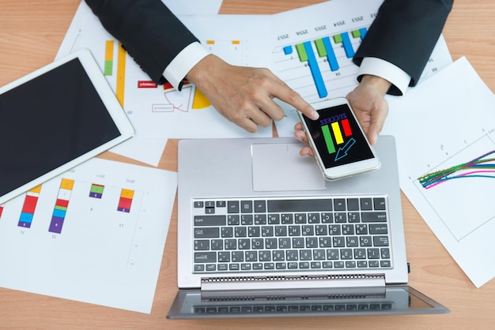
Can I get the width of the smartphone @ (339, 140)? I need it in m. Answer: 0.073 metres.
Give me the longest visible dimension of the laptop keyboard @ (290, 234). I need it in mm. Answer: 266 millimetres.
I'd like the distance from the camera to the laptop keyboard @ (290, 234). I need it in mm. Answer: 1014 millimetres.
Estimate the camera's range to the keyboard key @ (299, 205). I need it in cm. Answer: 102.2 centimetres.
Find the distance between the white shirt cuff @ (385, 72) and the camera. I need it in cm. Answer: 107.9 centimetres.
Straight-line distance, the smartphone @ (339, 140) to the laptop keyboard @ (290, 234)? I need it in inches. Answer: 5.7 inches.
